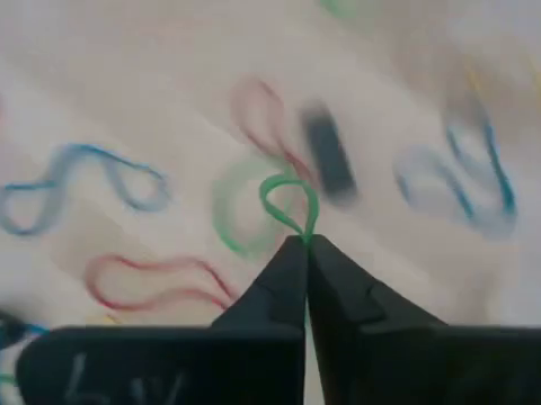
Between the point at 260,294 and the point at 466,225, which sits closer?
the point at 260,294

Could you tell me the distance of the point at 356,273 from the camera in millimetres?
84

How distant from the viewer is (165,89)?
0.840 feet

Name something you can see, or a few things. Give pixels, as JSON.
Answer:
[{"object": "green rubber band", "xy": [289, 208]}]

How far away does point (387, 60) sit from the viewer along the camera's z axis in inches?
9.99

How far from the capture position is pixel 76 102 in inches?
10.11

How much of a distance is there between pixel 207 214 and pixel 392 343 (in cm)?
20.1

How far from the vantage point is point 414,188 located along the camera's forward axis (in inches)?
9.57

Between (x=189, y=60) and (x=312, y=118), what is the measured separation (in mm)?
97

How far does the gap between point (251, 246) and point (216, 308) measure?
0.151 feet

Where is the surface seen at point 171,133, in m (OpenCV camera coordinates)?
(-0.068, -0.048, 0.252)

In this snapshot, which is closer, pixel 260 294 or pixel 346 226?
pixel 260 294

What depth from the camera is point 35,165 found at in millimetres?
252

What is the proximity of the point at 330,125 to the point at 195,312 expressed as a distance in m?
0.154

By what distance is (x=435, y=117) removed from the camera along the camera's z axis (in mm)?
248

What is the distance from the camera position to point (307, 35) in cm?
25.7

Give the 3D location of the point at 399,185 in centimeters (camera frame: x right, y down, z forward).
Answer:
(8.5, -1.2, 24.4)
